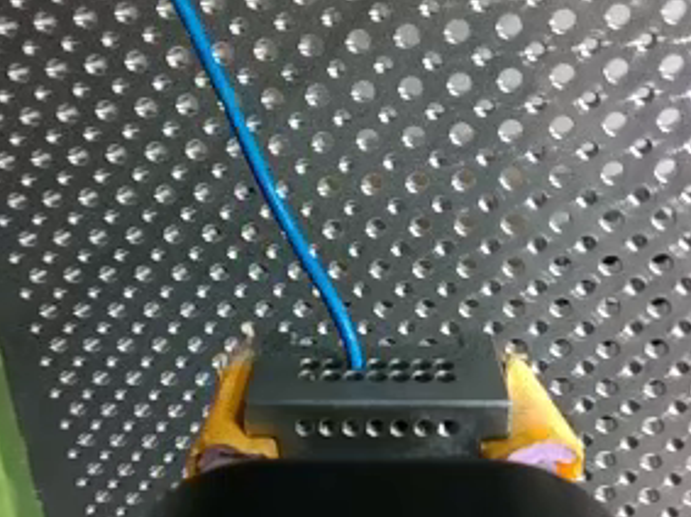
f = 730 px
[request] I need to know which is nearer the camera, pixel (x=296, y=474) or the dark connector block at (x=377, y=386).
A: the dark connector block at (x=377, y=386)
B: pixel (x=296, y=474)
[reply] B
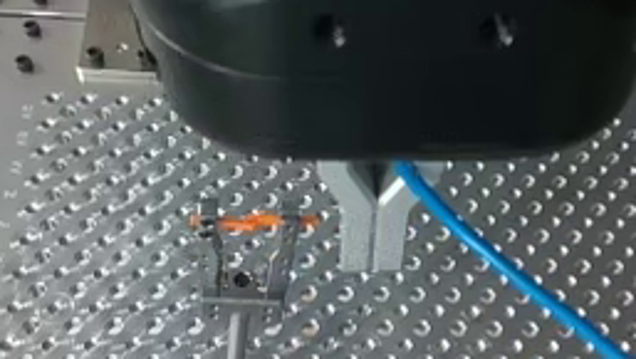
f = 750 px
[request] I need to know which is nearer the camera, pixel (x=137, y=33) or pixel (x=97, y=337).
A: pixel (x=137, y=33)
B: pixel (x=97, y=337)
[reply] B
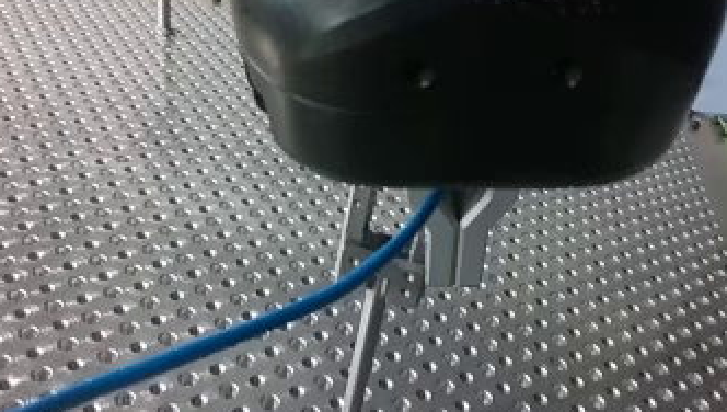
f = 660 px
[request] I need to know which is nearer the camera, pixel (x=616, y=397) or the slim metal post at (x=358, y=391).
A: the slim metal post at (x=358, y=391)
B: pixel (x=616, y=397)
[reply] A
